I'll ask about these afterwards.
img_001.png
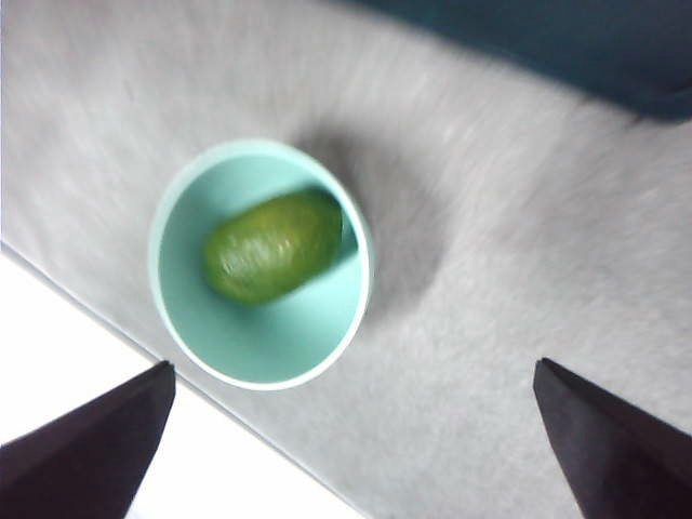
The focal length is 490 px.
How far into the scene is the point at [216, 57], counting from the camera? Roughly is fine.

302 millimeters.

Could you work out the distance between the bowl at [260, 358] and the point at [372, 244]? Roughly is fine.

86 millimeters.

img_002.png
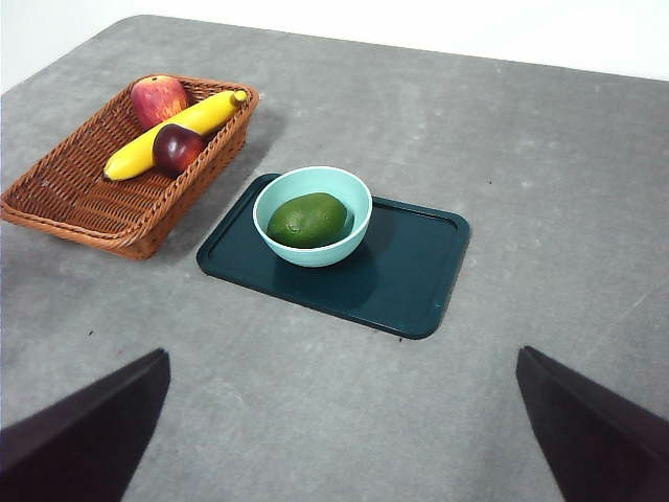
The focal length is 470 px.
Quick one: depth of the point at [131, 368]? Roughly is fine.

108 millimeters.

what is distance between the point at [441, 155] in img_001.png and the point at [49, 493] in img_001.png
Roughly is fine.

224 millimeters.

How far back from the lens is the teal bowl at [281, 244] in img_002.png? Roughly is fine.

469 millimeters.

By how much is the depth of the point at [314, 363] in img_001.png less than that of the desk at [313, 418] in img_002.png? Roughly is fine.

152 millimeters.

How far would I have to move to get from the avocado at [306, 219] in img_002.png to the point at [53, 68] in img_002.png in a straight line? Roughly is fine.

674 millimeters.

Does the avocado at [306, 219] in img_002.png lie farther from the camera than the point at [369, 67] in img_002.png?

Nope.

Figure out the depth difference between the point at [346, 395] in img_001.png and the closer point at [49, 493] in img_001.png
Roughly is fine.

205 millimeters.

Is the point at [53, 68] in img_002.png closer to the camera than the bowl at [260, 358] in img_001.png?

Nope.

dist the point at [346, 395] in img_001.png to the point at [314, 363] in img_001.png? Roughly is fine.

55 millimeters.

